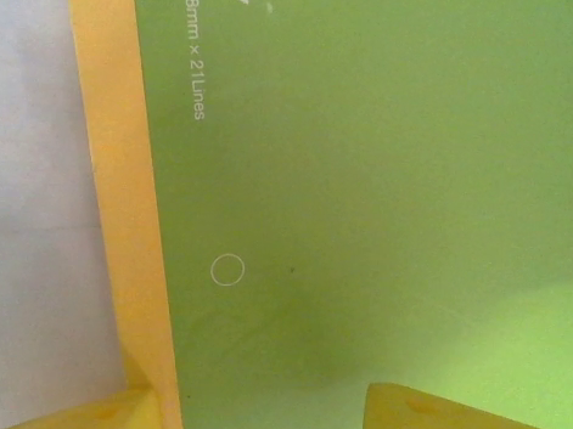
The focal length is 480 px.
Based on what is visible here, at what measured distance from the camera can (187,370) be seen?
8.4cm

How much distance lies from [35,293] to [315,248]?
0.048 metres

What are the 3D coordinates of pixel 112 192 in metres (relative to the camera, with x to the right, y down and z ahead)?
(-0.027, -0.003, 0.073)

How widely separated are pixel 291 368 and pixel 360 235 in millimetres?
29

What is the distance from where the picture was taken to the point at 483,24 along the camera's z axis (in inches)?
3.35

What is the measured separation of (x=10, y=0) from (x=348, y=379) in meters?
0.087

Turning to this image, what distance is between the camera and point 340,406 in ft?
0.315

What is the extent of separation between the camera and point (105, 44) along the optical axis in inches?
2.66

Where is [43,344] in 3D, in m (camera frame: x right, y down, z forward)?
(-0.042, 0.023, 0.079)

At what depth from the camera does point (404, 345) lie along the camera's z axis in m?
0.098

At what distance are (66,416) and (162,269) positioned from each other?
0.092 feet

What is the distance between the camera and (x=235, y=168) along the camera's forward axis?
77 mm

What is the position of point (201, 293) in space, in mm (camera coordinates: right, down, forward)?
(-15, 13, 80)

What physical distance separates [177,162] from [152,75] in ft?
0.043

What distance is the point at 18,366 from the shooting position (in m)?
0.079

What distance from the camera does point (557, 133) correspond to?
9.6 centimetres

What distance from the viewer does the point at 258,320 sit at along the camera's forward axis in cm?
8.5
